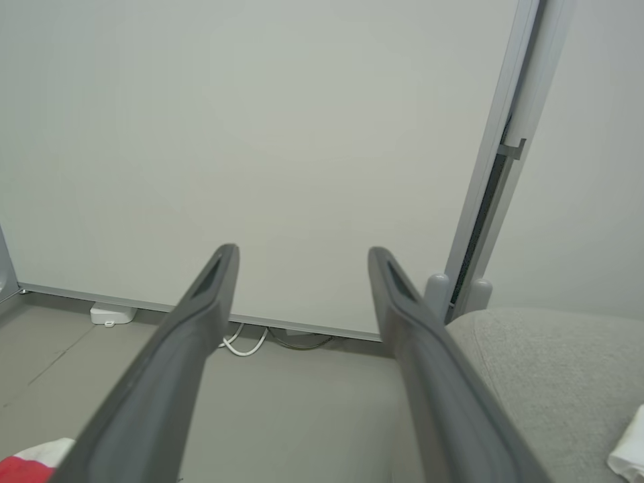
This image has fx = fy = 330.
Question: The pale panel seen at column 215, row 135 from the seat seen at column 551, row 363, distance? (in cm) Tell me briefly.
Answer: Best guess: 55.2 cm.

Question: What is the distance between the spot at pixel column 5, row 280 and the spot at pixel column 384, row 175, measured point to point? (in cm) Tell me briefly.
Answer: Looks like 87.3 cm.

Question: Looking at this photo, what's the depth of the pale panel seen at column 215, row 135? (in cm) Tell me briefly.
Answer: Maybe 56.0 cm.

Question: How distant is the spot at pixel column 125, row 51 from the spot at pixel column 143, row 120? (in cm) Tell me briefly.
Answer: approx 11.0 cm

